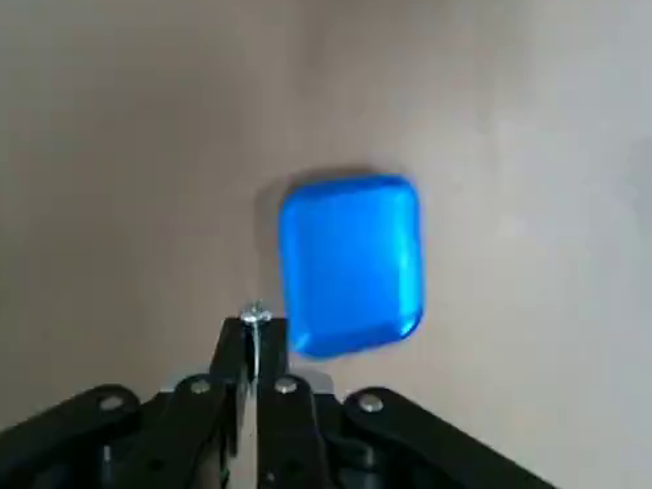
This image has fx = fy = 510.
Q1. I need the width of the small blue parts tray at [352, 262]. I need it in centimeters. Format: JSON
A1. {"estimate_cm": 9}

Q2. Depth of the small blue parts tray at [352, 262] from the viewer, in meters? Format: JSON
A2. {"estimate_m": 0.29}

